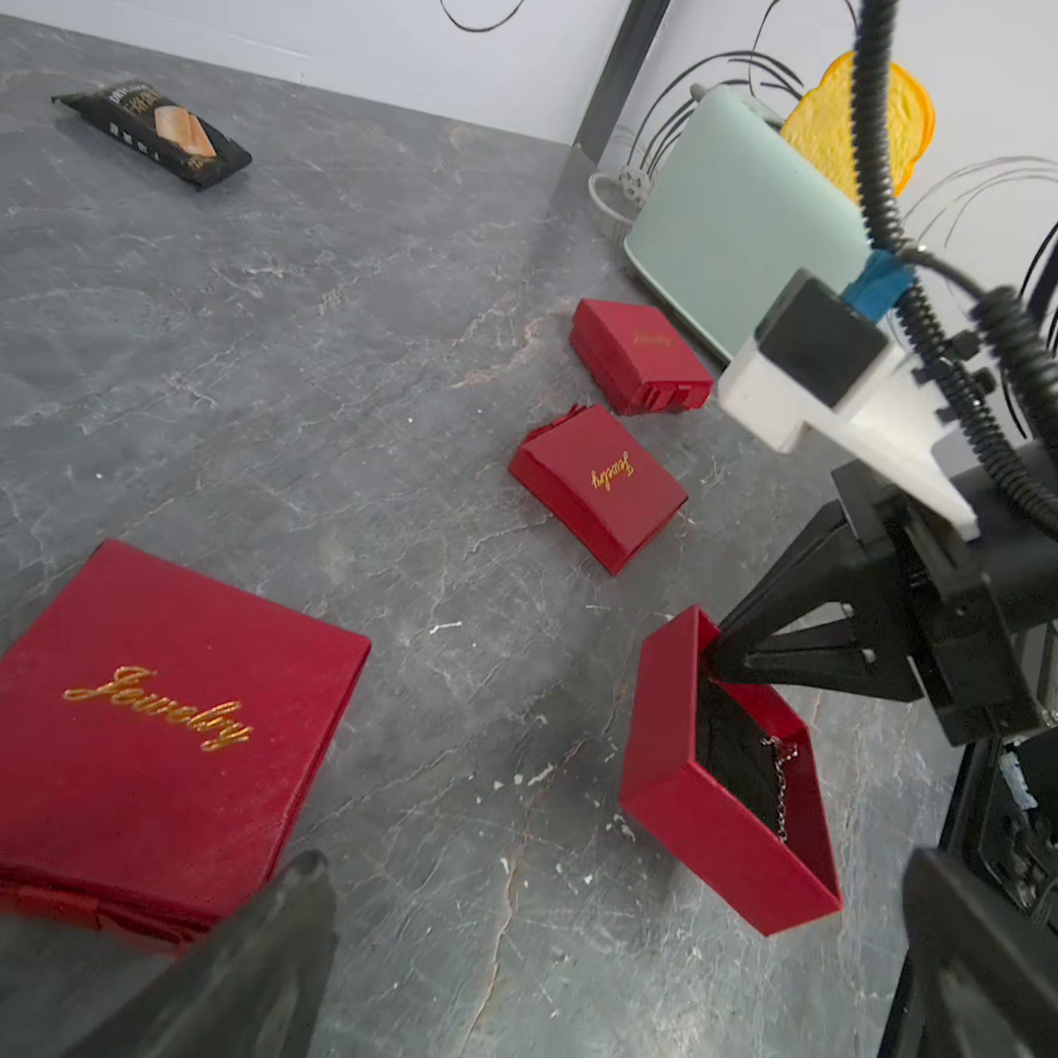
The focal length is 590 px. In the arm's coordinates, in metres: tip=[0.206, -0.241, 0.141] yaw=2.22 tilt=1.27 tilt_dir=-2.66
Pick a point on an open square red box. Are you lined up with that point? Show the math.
Open square red box: pixel (719, 829)
Spot straight below the gripper: (398, 997)
Offset right in the picture ≈ 0.081 m
Offset up in the picture ≈ 0.041 m
Picture right, in the arm's axes = (cos(yaw), sin(yaw)) = (cos(2.22), sin(2.22)) = (-0.605, 0.797)
Picture up, in the arm's axes = (-sin(yaw), cos(yaw)) = (-0.797, -0.605)
Move = offset right × picture right + offset up × picture up = 0.081 × (-0.605, 0.797) + 0.041 × (-0.797, -0.605) = (-0.082, 0.040) m
Target = tip + move = (0.206, -0.241) + (-0.082, 0.040) = (0.124, -0.201) m
Distance to move = √((-0.082)² + 0.040²) = 0.091 m
Lined up (within 0.02 m)? 0.091 ≥ 0.02, so no
